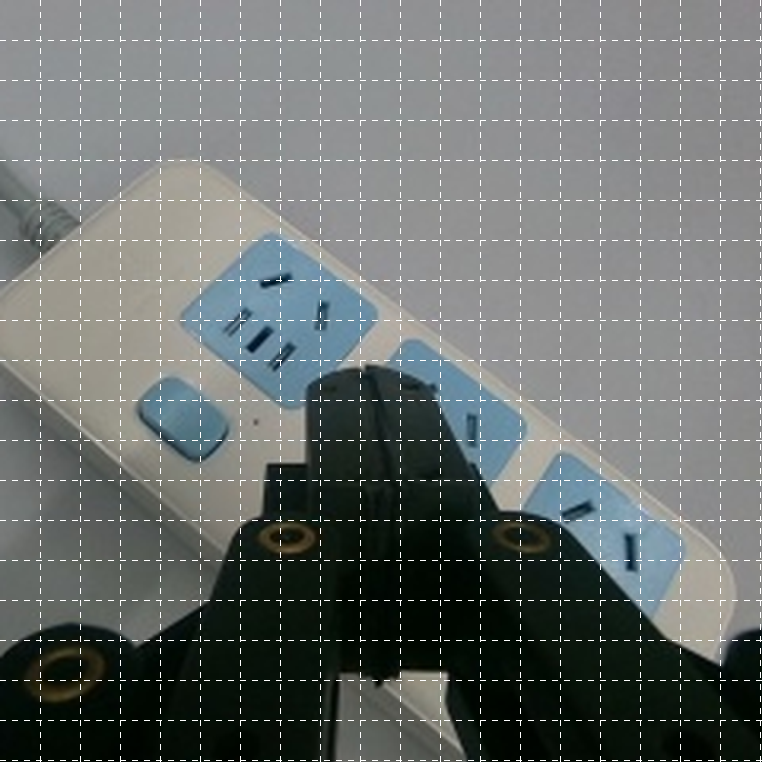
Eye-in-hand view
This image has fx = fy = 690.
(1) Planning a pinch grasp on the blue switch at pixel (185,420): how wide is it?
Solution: My estimate is 0.012 m.
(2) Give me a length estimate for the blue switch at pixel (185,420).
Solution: Roughly 0.019 m.
